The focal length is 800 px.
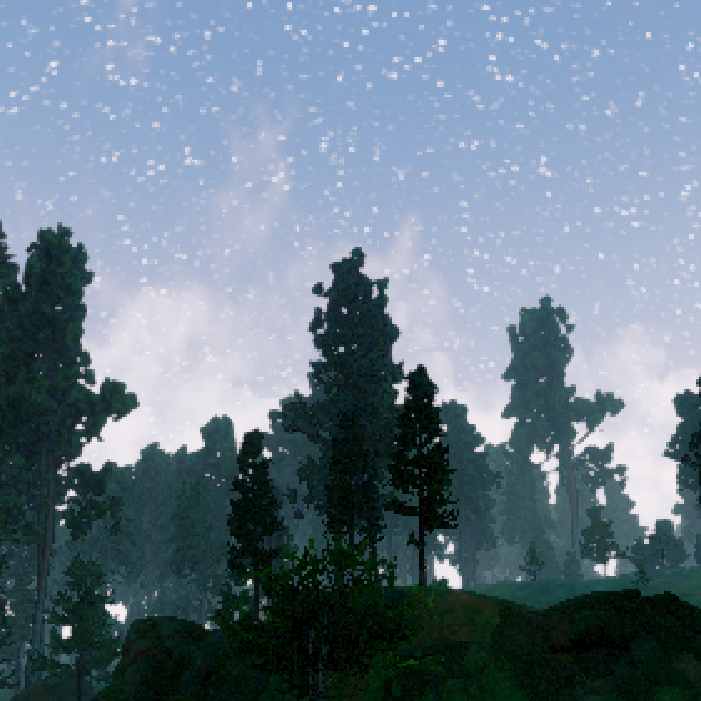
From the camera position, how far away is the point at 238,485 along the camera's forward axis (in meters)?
65.9

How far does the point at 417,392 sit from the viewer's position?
192ft

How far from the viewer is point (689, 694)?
37042 millimetres

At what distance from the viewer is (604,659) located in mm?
41968

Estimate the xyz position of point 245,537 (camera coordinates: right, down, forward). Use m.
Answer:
(-8.53, 15.65, 62.71)

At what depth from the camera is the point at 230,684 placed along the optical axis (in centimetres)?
5018

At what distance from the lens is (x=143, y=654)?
57957mm

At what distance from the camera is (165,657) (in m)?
58.0

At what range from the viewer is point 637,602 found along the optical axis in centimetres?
4367

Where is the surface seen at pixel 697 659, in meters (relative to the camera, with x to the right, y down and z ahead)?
(18.77, 17.06, 41.30)

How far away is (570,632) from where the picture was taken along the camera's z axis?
43359 millimetres

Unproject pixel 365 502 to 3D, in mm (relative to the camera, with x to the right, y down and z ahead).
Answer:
(1179, 13216, 64981)
